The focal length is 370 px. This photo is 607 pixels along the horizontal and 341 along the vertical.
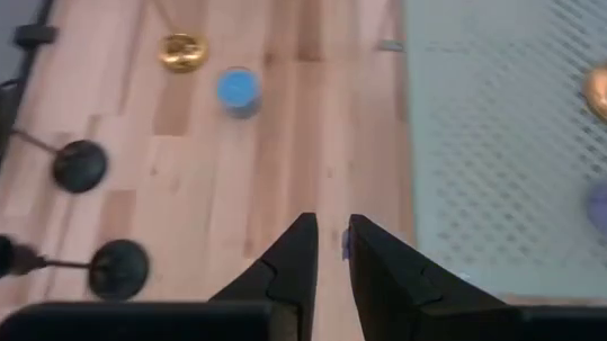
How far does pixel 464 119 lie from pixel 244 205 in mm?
253

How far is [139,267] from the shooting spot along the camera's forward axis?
0.402 m

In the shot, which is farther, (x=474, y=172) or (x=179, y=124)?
(x=179, y=124)

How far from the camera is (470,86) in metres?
0.289

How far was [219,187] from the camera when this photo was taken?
434 millimetres

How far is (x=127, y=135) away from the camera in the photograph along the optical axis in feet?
1.504

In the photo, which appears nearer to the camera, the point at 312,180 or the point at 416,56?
the point at 416,56

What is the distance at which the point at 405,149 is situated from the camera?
442 millimetres

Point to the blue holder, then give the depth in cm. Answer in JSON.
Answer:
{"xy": [237, 88], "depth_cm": 43.8}

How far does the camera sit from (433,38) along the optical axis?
303mm

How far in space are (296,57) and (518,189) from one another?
0.326 metres

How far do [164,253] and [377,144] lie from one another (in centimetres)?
27.8

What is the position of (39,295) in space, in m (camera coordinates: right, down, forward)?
(-0.289, 0.137, 0.398)

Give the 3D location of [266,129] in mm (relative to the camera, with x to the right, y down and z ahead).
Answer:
(-46, -50, 457)

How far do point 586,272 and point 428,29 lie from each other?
0.213 metres

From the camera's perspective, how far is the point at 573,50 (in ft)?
0.980

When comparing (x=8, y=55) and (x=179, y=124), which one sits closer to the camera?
(x=179, y=124)

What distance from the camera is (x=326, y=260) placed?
1.325 feet
